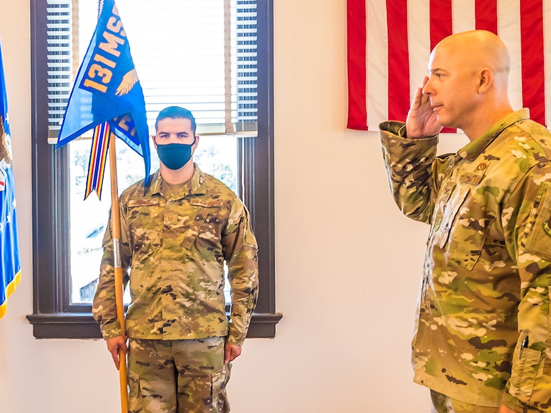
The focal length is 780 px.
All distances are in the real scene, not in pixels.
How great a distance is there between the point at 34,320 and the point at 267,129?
5.27 ft

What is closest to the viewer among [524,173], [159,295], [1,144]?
[524,173]

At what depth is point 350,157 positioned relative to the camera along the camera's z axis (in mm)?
4230

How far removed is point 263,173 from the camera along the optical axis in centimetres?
416

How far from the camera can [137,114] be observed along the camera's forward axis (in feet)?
10.5

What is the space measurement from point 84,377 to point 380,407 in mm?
1579

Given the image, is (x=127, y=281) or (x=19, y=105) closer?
(x=127, y=281)

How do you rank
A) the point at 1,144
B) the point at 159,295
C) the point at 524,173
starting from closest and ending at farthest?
the point at 524,173 < the point at 159,295 < the point at 1,144

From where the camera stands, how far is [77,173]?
410 cm

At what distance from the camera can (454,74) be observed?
209cm

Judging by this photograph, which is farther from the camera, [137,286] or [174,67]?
[174,67]

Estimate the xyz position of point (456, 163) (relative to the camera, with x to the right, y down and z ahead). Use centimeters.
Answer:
(47, -11, 217)

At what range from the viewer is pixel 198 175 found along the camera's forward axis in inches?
122

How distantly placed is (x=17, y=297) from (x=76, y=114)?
55.1 inches

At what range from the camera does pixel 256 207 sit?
416 centimetres

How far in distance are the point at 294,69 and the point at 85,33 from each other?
3.69 feet

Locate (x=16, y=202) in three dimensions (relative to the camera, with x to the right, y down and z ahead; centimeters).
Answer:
(-139, -2, 405)

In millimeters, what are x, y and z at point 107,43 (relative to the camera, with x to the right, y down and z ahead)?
(-694, -672, 3163)

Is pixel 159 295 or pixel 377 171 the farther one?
pixel 377 171

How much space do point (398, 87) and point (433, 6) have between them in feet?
1.48

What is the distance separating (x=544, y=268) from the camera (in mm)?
1882

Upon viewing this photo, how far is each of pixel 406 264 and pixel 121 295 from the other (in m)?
1.77

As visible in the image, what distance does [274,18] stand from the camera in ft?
13.7
